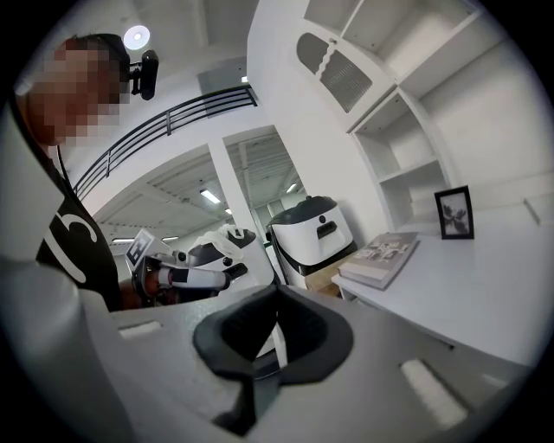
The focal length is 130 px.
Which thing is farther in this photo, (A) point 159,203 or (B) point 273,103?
(A) point 159,203

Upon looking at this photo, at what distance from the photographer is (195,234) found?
174.31 inches

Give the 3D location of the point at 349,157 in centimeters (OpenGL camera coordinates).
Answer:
(53.6, 47.6, -84.7)

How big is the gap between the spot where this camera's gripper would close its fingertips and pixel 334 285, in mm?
563

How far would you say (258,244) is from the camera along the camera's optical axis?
0.88 meters

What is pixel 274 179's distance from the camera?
4100 millimetres

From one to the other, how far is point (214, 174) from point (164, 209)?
181.9 centimetres

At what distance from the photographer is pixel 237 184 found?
5.271 feet

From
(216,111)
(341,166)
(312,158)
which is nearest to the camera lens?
(341,166)

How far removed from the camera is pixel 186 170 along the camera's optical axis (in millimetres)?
2218

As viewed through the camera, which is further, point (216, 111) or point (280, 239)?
point (216, 111)

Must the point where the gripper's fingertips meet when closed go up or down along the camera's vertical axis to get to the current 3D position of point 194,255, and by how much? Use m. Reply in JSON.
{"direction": "down", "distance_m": 0.158}

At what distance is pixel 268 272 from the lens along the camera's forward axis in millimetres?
850

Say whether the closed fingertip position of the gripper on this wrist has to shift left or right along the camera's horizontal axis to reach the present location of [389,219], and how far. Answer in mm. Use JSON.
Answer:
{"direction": "right", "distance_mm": 515}

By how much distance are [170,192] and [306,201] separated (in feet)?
10.76

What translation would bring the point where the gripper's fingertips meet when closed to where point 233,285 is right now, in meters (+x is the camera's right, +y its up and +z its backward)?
(-0.257, -0.339, -0.606)

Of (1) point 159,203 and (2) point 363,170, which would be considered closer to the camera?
(2) point 363,170

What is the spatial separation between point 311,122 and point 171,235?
212.85 inches

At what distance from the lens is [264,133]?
193.3 cm

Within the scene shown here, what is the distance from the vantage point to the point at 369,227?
91.3 centimetres

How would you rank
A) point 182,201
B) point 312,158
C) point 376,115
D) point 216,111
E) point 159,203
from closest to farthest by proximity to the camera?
point 376,115
point 312,158
point 216,111
point 159,203
point 182,201

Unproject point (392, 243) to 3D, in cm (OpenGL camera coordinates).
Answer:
(40.6, -8.1, -37.0)

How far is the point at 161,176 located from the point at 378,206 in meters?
3.26

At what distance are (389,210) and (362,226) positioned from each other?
55.8cm

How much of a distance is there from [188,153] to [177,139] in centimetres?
31.9

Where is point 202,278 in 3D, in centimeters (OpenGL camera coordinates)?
(-10.0, -7.8, -15.4)

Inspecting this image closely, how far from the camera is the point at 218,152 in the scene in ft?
5.24
